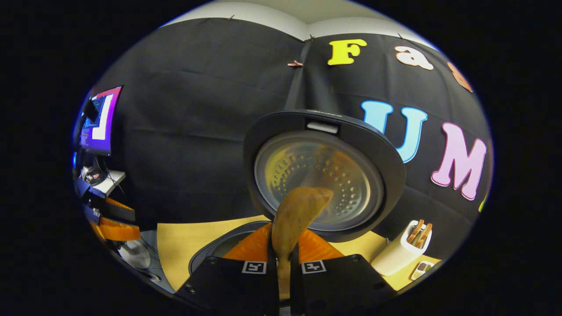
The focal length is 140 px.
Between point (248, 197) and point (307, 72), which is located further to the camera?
point (248, 197)

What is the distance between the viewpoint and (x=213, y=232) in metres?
0.304

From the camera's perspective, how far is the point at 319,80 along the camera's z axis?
0.813 metres

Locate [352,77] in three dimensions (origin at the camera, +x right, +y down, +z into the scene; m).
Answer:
(0.453, -0.601, 0.646)

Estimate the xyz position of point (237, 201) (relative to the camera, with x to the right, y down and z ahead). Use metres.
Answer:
(-0.363, 0.377, 1.081)

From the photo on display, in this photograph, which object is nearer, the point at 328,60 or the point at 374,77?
the point at 374,77

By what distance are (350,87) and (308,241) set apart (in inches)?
36.31

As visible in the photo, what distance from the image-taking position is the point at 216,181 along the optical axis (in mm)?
923

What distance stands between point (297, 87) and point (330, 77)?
11.63 inches

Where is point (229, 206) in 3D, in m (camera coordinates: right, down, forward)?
(-0.430, 0.423, 1.055)

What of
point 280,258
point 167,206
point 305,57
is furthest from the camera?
point 305,57

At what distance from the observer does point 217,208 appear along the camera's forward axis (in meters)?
0.996

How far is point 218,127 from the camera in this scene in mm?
816

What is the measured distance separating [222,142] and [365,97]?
0.957 metres

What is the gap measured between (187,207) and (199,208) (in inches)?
4.07

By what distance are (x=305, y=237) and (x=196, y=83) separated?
3.157ft

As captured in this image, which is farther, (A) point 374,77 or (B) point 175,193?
(B) point 175,193

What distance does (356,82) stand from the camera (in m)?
0.639

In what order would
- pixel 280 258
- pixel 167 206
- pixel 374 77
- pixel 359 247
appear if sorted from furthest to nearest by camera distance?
pixel 167 206 → pixel 374 77 → pixel 359 247 → pixel 280 258

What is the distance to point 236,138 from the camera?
91.8cm

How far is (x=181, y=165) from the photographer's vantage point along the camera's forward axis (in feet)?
2.420

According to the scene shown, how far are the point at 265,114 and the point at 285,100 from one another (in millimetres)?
221

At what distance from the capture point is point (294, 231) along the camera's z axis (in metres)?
0.086
